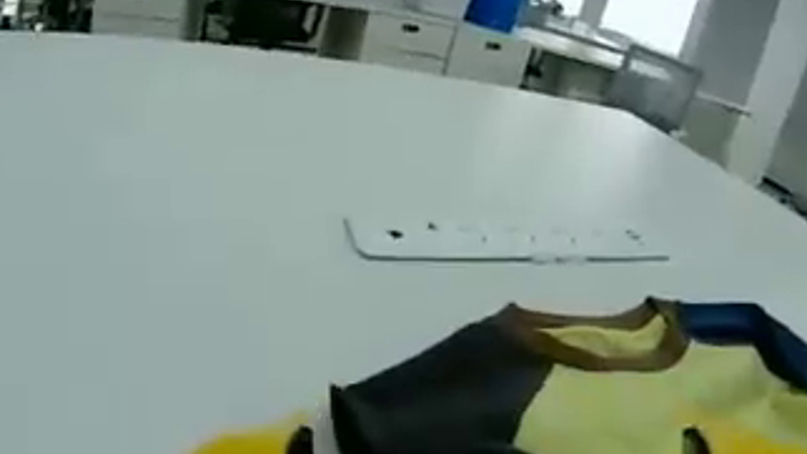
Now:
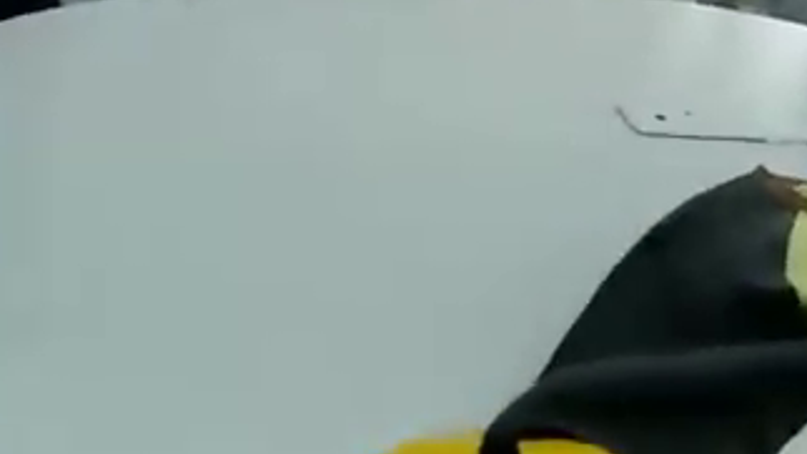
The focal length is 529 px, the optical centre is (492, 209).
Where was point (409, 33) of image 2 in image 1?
[160, 113]
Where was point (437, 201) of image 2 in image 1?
[87, 344]
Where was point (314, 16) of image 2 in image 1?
[79, 83]
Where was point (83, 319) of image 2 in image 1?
out of view
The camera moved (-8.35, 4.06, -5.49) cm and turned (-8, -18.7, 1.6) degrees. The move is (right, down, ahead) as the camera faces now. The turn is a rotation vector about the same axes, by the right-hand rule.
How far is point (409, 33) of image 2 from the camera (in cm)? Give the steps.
Match in image 1: (160, 113)
Lens distortion: too large to triangulate
Estimated depth ≈ 56.3 cm
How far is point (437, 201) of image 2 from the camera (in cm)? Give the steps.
Match in image 1: (87, 344)
Lens distortion: too large to triangulate
Estimated depth ≈ 29.5 cm
